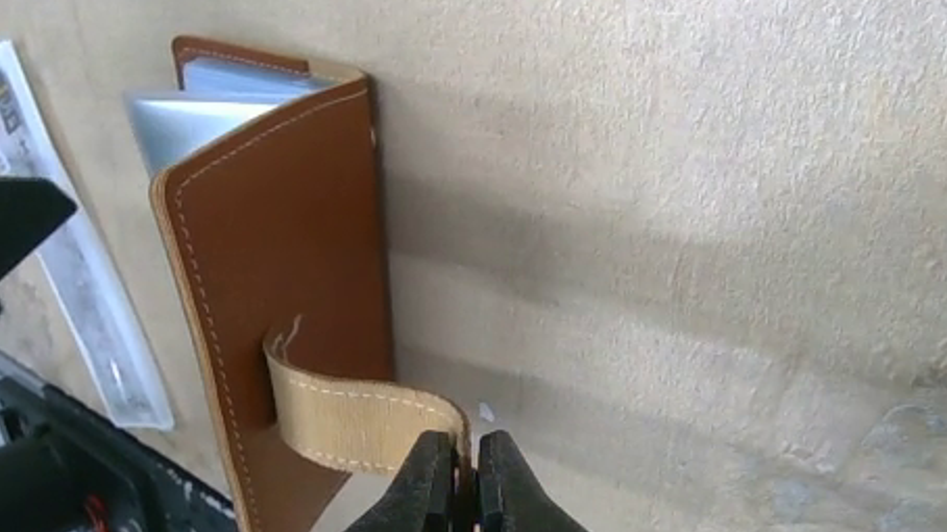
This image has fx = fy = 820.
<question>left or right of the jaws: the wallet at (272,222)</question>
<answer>left</answer>
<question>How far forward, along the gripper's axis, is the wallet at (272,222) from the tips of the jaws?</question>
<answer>4.8 centimeters</answer>
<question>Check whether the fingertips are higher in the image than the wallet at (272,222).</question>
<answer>no</answer>
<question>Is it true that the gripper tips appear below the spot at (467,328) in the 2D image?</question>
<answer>yes</answer>
